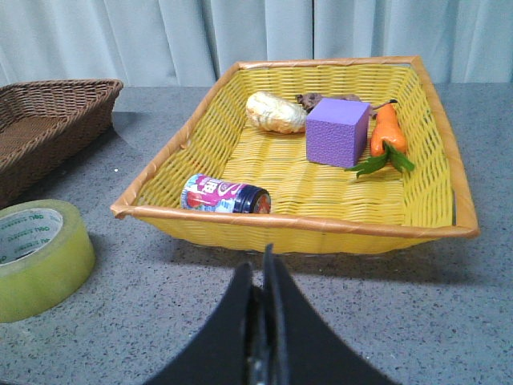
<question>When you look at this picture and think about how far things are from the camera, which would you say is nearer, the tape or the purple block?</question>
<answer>The tape</answer>
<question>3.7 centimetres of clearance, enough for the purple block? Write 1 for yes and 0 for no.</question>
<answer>0</answer>
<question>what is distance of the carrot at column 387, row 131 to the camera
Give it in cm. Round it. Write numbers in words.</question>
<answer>Forty-six centimetres</answer>
